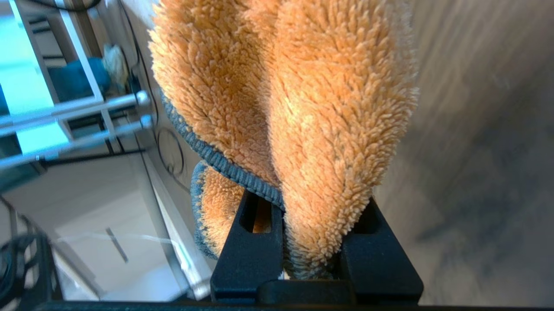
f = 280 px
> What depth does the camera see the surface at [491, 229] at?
Roughly 17.9 cm.
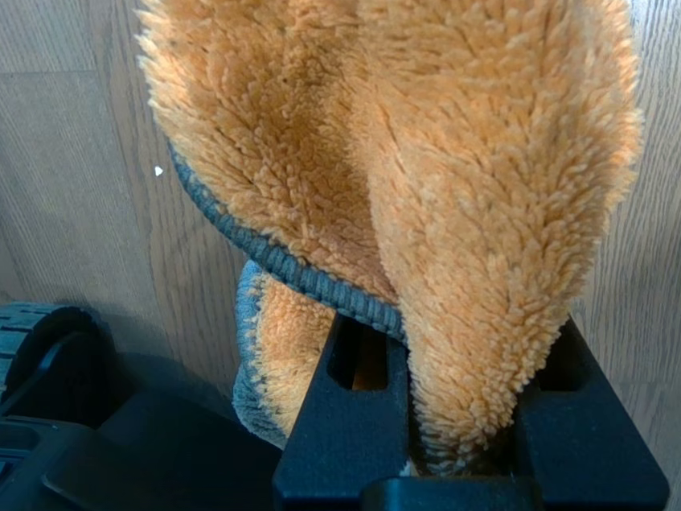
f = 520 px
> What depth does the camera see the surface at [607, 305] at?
Roughly 44.5 cm.
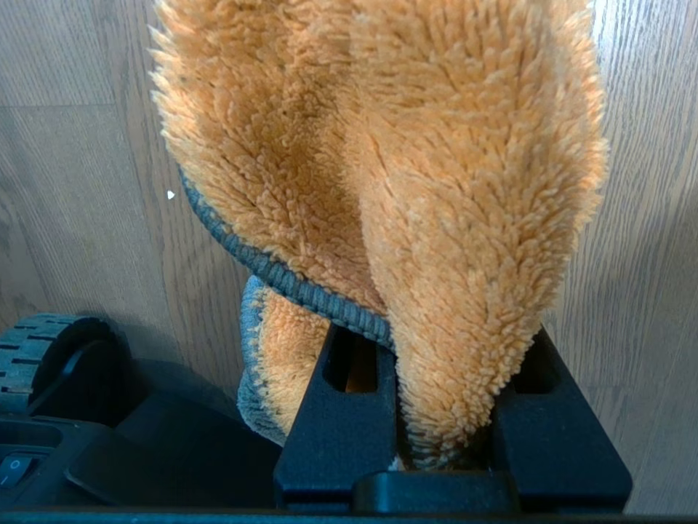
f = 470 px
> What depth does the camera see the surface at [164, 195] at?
Roughly 45.2 cm.
